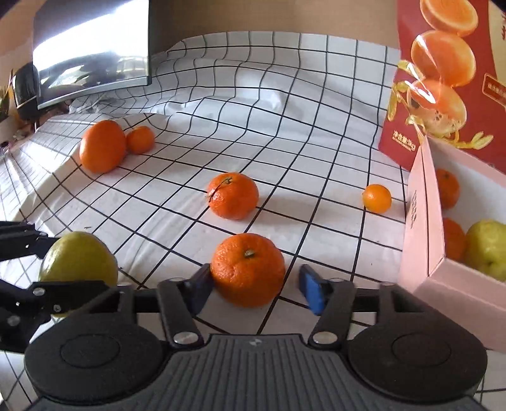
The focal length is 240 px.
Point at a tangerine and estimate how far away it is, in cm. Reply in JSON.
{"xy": [248, 269], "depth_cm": 11.4}
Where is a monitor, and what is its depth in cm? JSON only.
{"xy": [92, 47], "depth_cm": 31.6}
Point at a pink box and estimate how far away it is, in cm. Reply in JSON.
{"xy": [424, 240], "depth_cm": 12.6}
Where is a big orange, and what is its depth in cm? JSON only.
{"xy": [102, 146], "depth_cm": 25.3}
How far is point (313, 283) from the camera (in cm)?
10.0
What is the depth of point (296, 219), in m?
0.210
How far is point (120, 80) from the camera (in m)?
0.338
